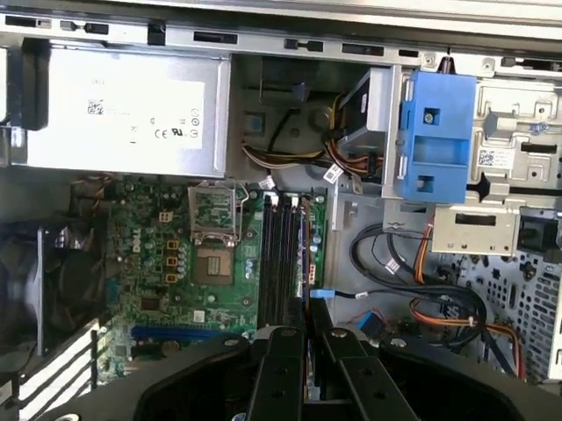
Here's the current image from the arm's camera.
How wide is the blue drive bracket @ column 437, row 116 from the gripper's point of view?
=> Approx. 4.5 cm.
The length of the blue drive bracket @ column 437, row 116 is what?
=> Approx. 8.1 cm.
